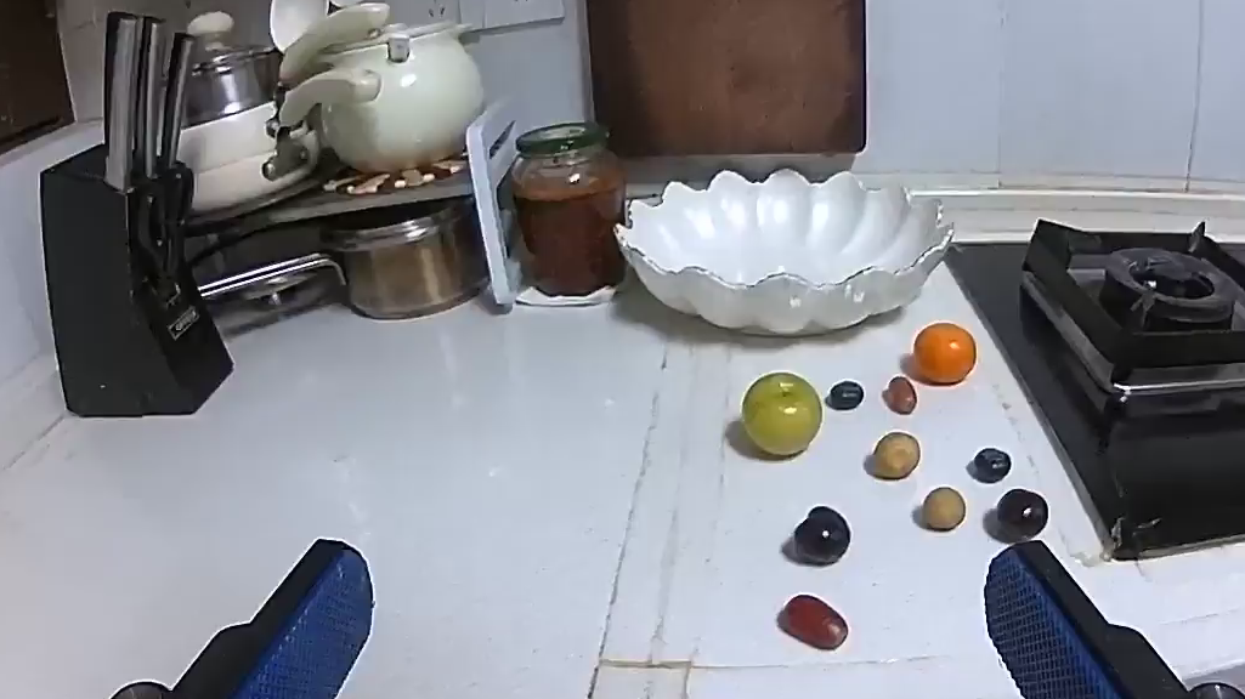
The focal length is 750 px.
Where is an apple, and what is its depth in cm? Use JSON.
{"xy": [781, 414], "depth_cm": 42.3}
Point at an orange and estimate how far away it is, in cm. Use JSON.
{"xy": [945, 353], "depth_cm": 48.7}
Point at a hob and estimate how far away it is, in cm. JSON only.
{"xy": [1234, 384], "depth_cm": 43.5}
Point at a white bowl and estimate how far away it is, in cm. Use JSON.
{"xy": [785, 256], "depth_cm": 70.9}
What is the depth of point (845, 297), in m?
0.522
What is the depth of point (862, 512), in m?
0.392
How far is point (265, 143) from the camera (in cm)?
60.7
